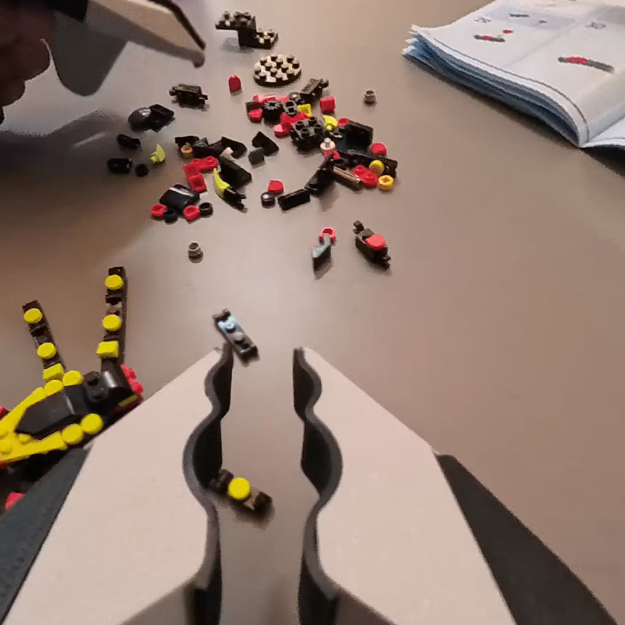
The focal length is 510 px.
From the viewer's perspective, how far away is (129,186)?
0.305m

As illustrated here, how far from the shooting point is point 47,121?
1.145 ft

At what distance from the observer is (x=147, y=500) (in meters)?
0.077

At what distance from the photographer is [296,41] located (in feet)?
1.290

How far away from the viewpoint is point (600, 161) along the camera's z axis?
0.301m

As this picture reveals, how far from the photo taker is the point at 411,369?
22.2 centimetres

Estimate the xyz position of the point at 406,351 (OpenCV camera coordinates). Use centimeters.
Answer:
(4.0, 2.0, 22.8)

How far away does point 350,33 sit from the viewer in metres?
0.395

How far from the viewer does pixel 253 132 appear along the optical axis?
1.089 ft

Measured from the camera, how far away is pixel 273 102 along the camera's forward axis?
33.4cm

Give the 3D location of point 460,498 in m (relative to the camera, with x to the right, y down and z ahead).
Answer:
(0.024, 0.031, 0.083)

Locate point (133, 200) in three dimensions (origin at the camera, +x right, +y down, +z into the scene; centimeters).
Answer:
(-10.4, -6.0, 29.7)
